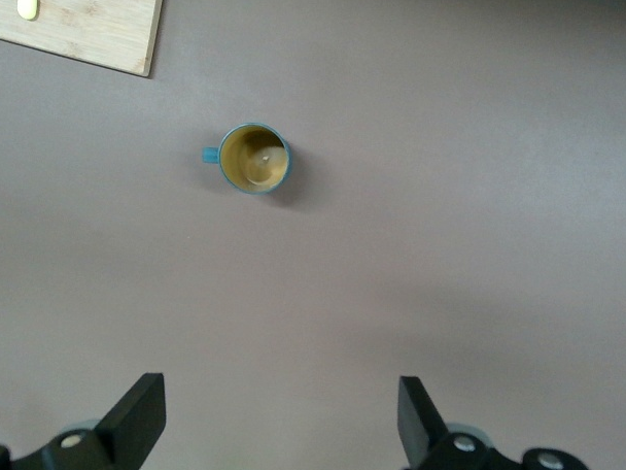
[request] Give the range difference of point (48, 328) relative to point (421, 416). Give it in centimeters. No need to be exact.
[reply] 49 centimeters
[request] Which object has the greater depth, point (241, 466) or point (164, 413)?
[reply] point (241, 466)
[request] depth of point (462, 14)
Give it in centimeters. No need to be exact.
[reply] 52 centimeters
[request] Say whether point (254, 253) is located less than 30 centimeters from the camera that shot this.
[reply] no
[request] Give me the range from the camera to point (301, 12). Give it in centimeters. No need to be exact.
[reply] 52 centimeters
